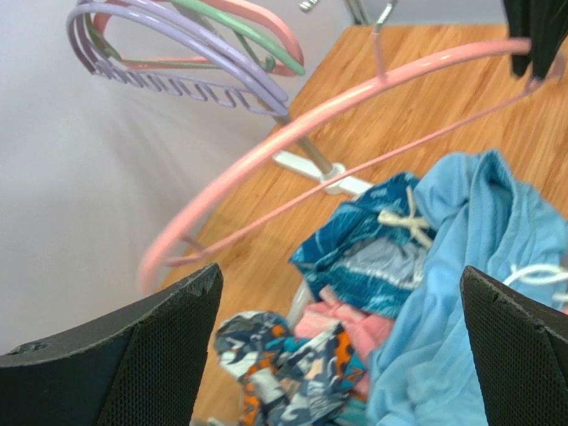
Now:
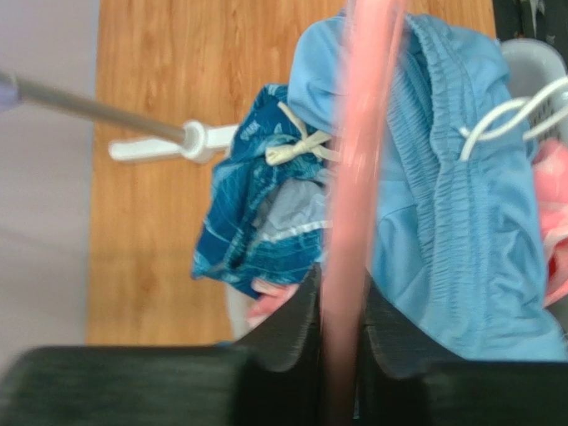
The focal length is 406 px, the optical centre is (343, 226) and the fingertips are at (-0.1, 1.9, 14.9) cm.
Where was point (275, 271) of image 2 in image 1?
[341, 288]
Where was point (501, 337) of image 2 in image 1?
[464, 406]
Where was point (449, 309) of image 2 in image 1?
[442, 372]
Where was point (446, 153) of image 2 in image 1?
[494, 275]
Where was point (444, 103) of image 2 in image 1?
[508, 244]
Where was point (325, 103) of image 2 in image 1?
[437, 205]
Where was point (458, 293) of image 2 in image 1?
[452, 367]
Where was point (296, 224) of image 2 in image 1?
[373, 268]
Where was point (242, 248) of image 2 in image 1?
[329, 262]
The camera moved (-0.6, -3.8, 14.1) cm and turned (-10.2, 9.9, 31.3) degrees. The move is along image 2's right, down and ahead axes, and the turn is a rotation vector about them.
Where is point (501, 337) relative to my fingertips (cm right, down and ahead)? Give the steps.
Match in image 1: (464, 406)
Lens distortion: small
Corrected for the turn = (464, 406) rotated by (10.2, -9.9, -31.3) degrees = (440, 260)
Shift in y = 260 − 337 = -77 px
Pixels from centre = 260 − 226 = 34 px
Depth = (focal length × move down − pixels from centre × move ahead) ÷ shift = (406 × (-3.8) − 34 × 14.1) ÷ (-77) = (-1542.8 − 479.4) ÷ (-77) = -2022.2 ÷ (-77) = 26.3 cm
Right of the camera ≈ 10.3 cm
Down from the camera ≈ 7.3 cm
Offset = (right, down, depth) − fingertips = (10.3, 7.3, 26.3) − (-0.1, 1.9, 14.9) = (10.4, 5.4, 11.4) cm
Between the fingers? no
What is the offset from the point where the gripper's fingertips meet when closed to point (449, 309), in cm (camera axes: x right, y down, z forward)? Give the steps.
Match in image 1: (442, 372)
Lens distortion: small
Corrected for the turn = (442, 372) rotated by (10.2, -9.9, -31.3) degrees = (409, 245)
Shift in y = 245 − 309 = -64 px
Pixels from centre = 245 − 226 = 19 px
Depth = (focal length × move down − pixels from centre × move ahead) ÷ shift = (406 × (-3.8) − 19 × 14.1) ÷ (-64) = (-1542.8 − 267.9) ÷ (-64) = -1810.7 ÷ (-64) = 28.3 cm
Right of the camera = (x − centre x) × depth ÷ focal length = (449 − 343) × 28.3 ÷ 406 = 7.4 cm
Down from the camera = (y − centre y) × depth ÷ focal length = (309 − 226) × 28.3 ÷ 406 = 5.8 cm
Offset = (right, down, depth) − fingertips = (7.4, 5.8, 28.3) − (-0.1, 1.9, 14.9) = (7.5, 3.9, 13.4) cm
Between the fingers? no
